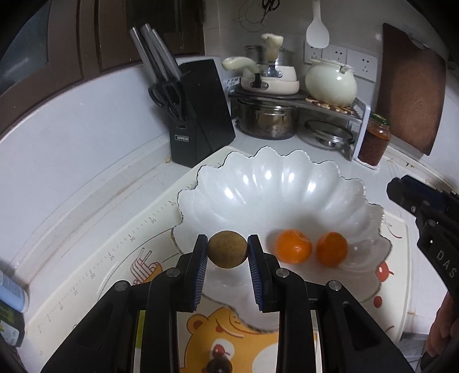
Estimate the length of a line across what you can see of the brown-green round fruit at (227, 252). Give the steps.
Physical size: about 2.5 cm
Edges: (227, 230), (227, 268)
Size in the image = 268 - 230 = 38 px
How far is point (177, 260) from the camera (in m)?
0.23
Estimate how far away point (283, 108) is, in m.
0.42
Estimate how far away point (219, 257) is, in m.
0.11
